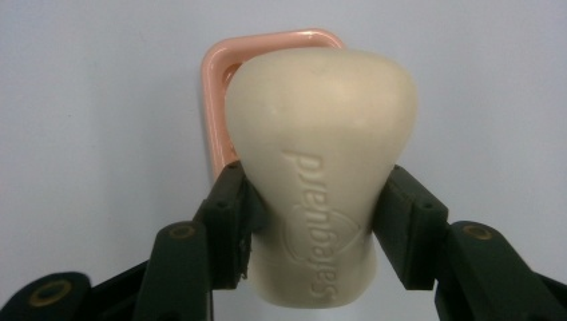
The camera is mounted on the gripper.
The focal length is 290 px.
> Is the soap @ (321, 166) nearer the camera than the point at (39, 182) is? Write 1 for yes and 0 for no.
1
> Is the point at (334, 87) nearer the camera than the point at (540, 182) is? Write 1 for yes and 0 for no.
1
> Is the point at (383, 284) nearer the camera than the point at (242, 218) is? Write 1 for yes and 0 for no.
0
